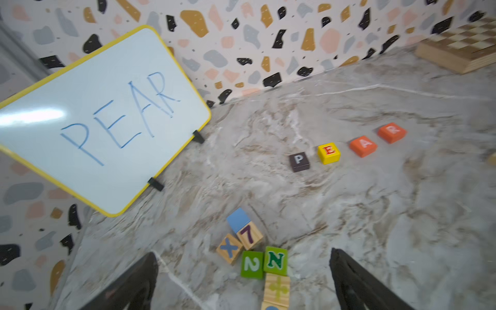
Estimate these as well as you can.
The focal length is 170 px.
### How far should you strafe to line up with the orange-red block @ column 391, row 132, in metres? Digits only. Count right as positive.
+0.263

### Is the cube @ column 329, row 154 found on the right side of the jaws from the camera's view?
Yes

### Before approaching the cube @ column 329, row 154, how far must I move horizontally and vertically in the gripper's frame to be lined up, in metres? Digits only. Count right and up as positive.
[+0.149, -0.040]

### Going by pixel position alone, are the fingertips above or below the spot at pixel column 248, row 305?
Above

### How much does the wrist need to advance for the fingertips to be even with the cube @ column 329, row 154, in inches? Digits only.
8.5

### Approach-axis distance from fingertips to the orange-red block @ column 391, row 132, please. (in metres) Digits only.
0.236

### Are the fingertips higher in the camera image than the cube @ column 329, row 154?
No

